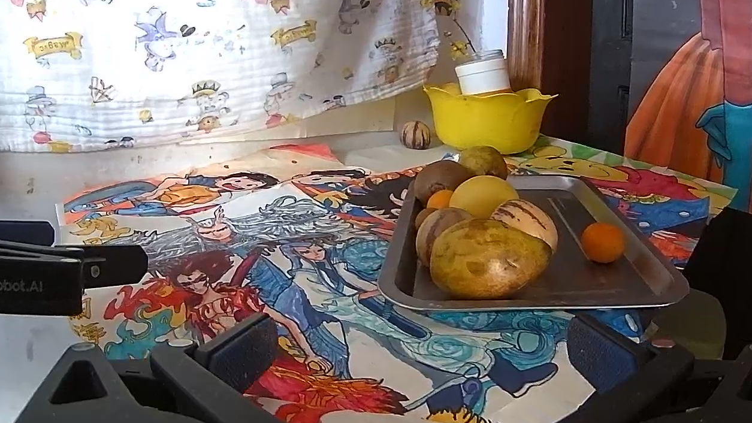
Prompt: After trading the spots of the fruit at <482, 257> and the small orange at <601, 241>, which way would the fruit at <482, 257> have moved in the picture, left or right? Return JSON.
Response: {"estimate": "right"}

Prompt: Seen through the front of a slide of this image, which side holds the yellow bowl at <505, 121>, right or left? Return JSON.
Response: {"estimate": "right"}

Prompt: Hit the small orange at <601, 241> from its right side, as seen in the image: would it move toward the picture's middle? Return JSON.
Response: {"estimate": "yes"}

